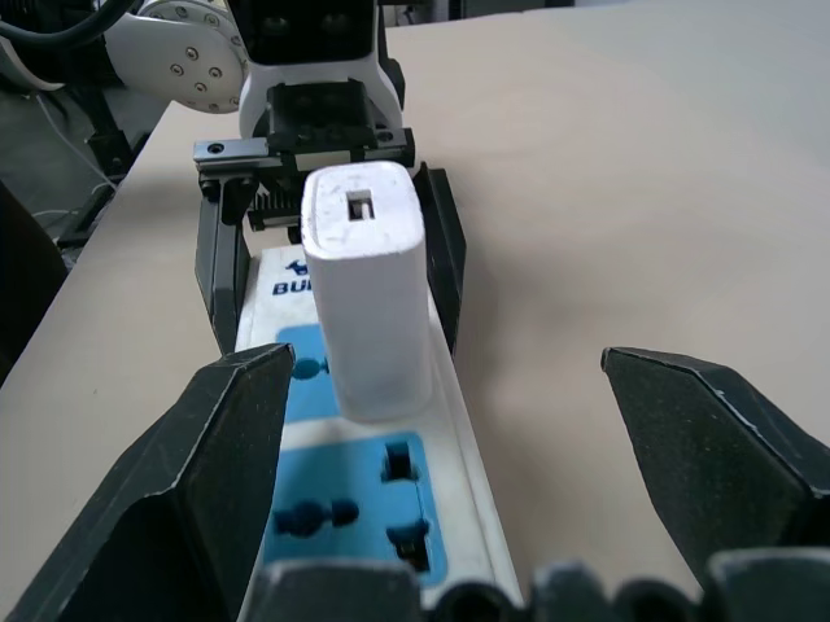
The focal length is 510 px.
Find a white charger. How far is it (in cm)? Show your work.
Pixel: (361, 207)
Edges: (356, 163), (379, 418)
Span in pixels = sqrt((379 - 356)^2 + (418 - 163)^2) = 256 px
Actual span: about 5.8 cm
Depth = focal length * actual span / span in pixels = 510 * 5.8 / 256 = 11.6 cm
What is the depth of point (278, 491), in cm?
9.8
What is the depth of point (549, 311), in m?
0.187
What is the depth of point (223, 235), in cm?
16.6
